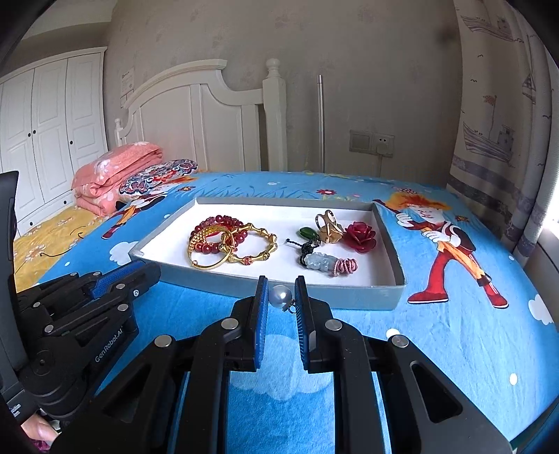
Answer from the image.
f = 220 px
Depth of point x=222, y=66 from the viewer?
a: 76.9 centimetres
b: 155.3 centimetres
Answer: a
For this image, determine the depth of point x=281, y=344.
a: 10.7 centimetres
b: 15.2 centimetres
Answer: b
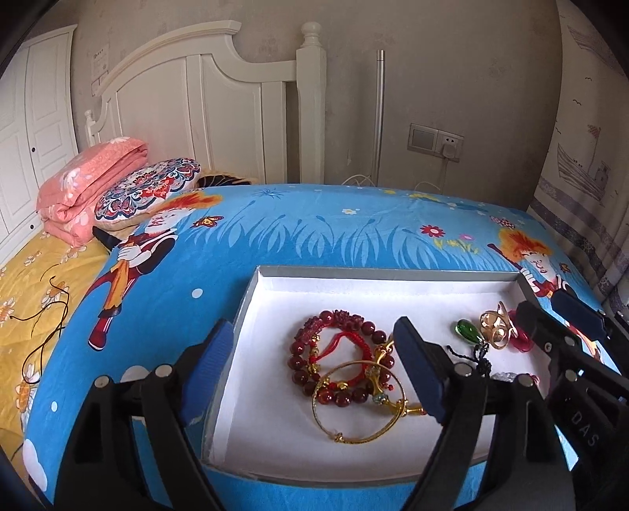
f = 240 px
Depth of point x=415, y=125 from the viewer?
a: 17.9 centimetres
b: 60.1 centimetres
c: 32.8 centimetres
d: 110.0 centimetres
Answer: b
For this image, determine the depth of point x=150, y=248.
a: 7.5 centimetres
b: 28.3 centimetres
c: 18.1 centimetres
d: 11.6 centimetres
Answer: b
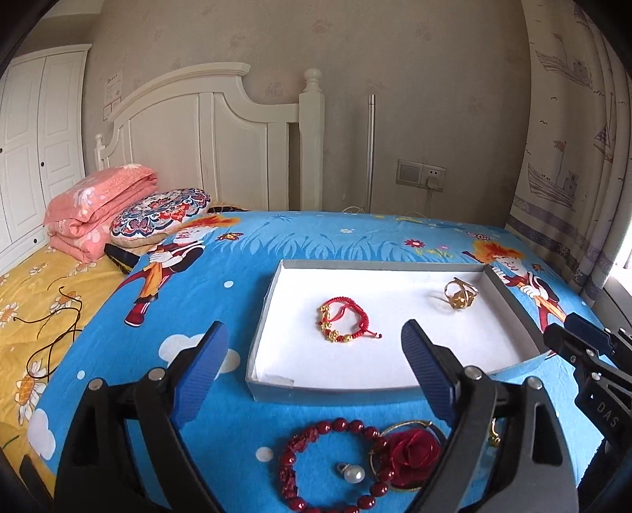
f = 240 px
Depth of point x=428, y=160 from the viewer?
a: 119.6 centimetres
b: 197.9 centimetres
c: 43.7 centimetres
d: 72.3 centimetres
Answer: d
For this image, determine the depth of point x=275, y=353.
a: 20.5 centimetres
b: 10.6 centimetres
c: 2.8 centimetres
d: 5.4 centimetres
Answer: a
